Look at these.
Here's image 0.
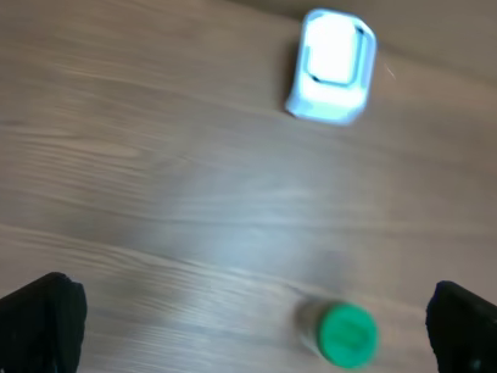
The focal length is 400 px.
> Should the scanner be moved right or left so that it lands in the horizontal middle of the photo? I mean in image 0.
Left.
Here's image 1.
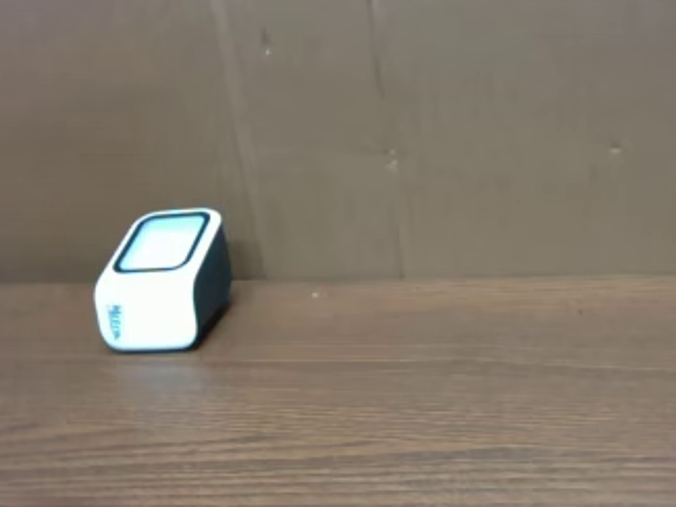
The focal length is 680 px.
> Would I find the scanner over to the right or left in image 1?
Left.
